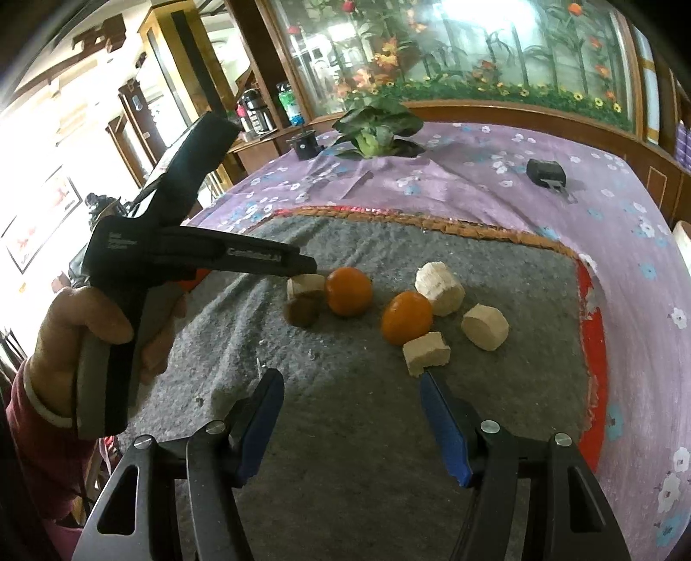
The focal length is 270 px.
Input: How far back from the lens is the brown fruit at column 303, row 310?
Output: 191 mm
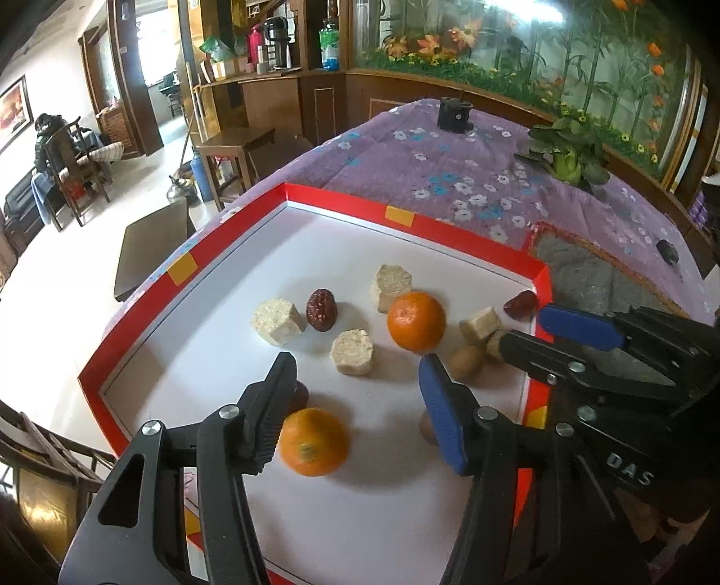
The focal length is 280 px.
Input: How far back from the lens is the surface at column 536, row 280?
Output: 190 mm
